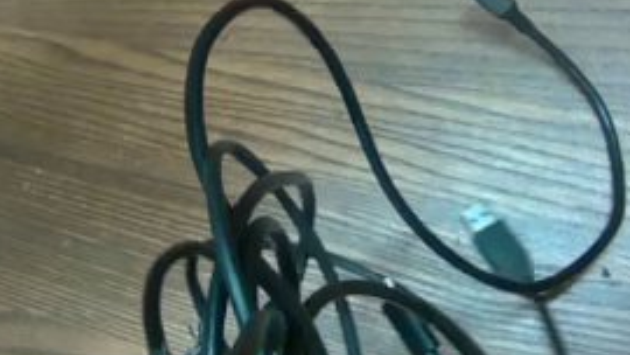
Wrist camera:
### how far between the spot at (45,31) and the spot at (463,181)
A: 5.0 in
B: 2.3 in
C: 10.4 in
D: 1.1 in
C

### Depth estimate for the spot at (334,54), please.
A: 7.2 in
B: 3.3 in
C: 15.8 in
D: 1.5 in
C

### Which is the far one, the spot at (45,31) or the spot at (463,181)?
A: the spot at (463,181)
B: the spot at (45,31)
B

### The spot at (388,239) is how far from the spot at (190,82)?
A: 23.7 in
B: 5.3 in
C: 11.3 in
B

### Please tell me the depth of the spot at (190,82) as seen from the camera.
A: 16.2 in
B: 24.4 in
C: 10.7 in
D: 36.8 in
A

